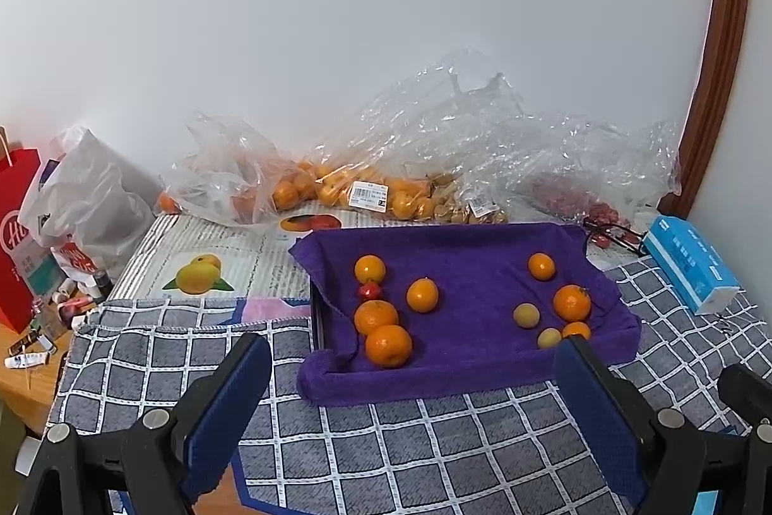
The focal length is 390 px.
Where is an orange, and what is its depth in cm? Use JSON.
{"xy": [389, 344], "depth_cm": 32.5}
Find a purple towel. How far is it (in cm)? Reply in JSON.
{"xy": [470, 344], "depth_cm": 37.4}
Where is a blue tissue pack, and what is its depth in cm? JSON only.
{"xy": [691, 265], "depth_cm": 43.7}
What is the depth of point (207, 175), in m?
0.386
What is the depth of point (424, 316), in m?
0.400
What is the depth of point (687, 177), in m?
0.676
